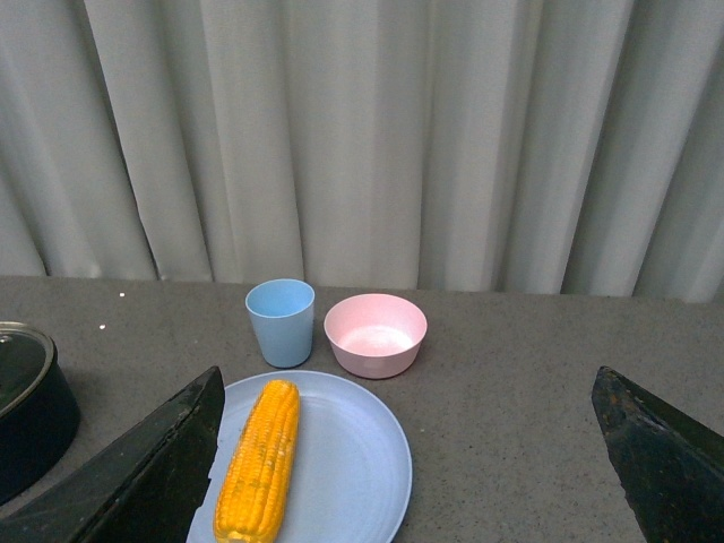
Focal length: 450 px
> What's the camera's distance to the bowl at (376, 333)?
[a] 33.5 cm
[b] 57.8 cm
b
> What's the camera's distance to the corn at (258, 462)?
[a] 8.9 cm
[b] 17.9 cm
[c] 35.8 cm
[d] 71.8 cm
c
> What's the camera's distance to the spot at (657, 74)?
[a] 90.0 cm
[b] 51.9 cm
b
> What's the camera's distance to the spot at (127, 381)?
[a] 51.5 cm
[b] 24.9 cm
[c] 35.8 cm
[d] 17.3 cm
a
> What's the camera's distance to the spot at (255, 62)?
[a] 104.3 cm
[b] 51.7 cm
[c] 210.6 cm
b
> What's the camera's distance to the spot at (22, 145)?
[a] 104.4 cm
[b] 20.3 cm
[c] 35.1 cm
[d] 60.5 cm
d
